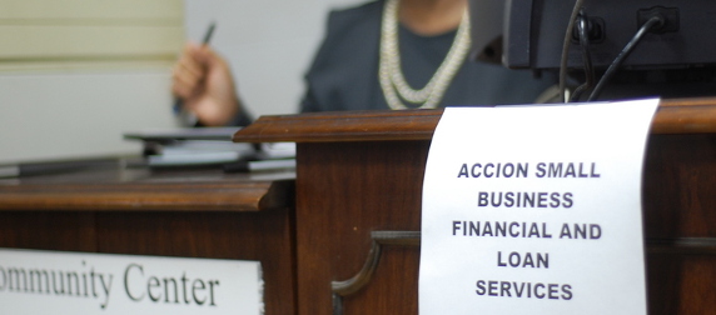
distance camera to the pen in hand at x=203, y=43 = 1.5 m
